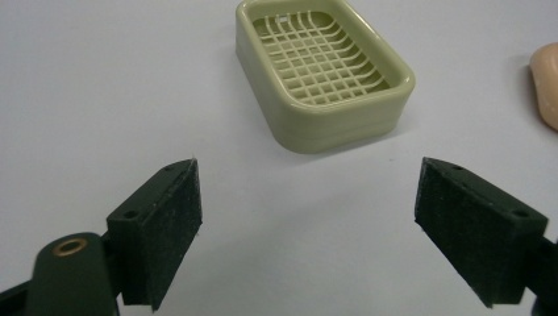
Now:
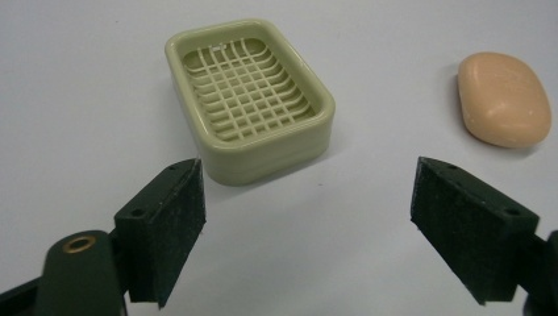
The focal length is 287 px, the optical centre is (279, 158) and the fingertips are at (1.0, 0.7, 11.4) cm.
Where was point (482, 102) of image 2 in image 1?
out of view
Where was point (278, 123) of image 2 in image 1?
[350, 94]
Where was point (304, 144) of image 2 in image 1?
[377, 117]
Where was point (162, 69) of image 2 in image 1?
[227, 36]
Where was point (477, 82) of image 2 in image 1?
[555, 71]
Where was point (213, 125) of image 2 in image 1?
[286, 90]
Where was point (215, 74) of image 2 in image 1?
[282, 43]
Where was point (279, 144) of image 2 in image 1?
[354, 112]
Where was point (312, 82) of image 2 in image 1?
[388, 55]
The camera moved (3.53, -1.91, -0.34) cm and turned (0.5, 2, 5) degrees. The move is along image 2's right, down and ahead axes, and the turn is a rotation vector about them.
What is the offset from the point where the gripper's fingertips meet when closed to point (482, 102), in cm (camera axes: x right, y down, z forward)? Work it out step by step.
Match in image 1: out of view, so can't triangulate
Estimated depth: about 19.6 cm
Right of the camera: about 14.0 cm
Down from the camera: about -3.9 cm
From the fingertips = (right, down, depth) - fingertips = (14.0, -3.9, 19.6) - (1.0, 0.7, 11.4) = (13.0, -4.6, 8.2) cm
Between the fingers? no
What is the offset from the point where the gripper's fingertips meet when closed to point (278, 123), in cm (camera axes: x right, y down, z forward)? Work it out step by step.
Match in image 1: (350, 94)
Lens distortion: small
Corrected for the turn = (350, 94) rotated by (-0.5, -2, -5) degrees = (334, 92)
Parallax in x = 334 - 278 = 56 px
Pixels from centre = 334 - 279 = 55 px
Depth = (focal length * move right - pixels from centre * move ahead) / parallax = (287 * 3.53 - 55 * (-0.34)) / 56 = (1013.11 - (-18.7)) / 56 = 1031.81 / 56 = 18.4 cm
Right of the camera = (x - centre x) * depth / focal length = (278 - 279) * 18.4 / 287 = -0.1 cm
Down from the camera = (y - centre y) * depth / focal length = (123 - 158) * 18.4 / 287 = -2.2 cm
From the fingertips = (right, down, depth) - fingertips = (-0.1, -2.2, 18.4) - (1.0, 0.7, 11.4) = (-1.1, -2.9, 7.0) cm
Between the fingers? no
